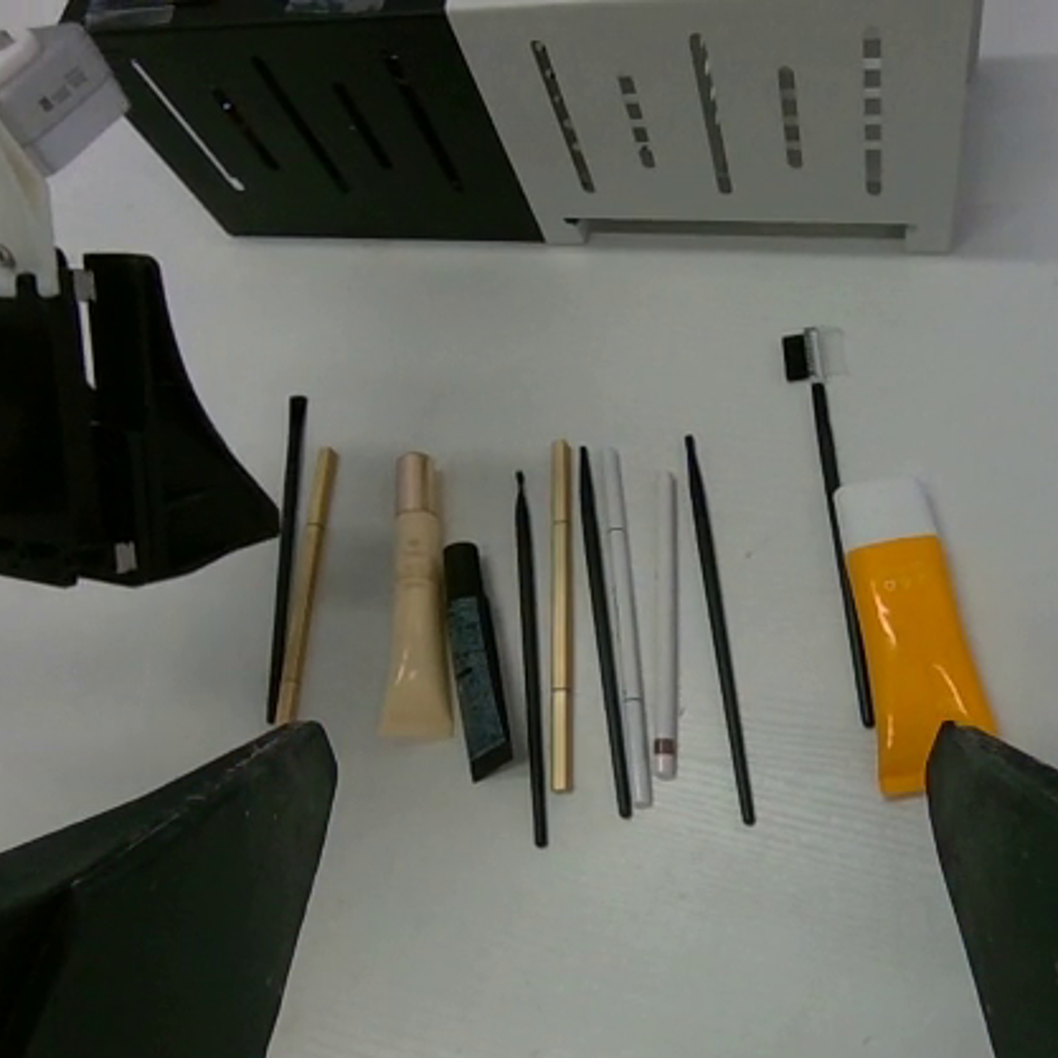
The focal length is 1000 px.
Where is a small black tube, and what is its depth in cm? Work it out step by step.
Pixel: (475, 671)
Opposite edges: (455, 543), (492, 771)
Apparent span = √((492 − 455)² + (771 − 543)²) = 231 px
Physical span ≈ 9.6 cm
Distance from the camera = focal length × physical span / apparent span = 1000 × 9.6 / 231 = 41.6 cm
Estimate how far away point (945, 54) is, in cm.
33.7
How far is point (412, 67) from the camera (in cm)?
39.4
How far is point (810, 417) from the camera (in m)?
0.415
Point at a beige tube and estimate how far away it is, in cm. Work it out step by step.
Pixel: (417, 612)
Opposite edges: (417, 452), (417, 739)
Apparent span = 739 − 452 = 287 px
Physical span ≈ 12.6 cm
Distance from the camera = focal length × physical span / apparent span = 1000 × 12.6 / 287 = 43.9 cm
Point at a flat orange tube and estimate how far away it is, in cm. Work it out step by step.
Pixel: (917, 648)
Opposite edges: (862, 642), (965, 626)
Apparent span = √((965 − 862)² + (642 − 626)²) = 104 px
Physical span ≈ 3.7 cm
Distance from the camera = focal length × physical span / apparent span = 1000 × 3.7 / 104 = 35.6 cm
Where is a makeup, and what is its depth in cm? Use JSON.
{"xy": [534, 638], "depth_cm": 40.7}
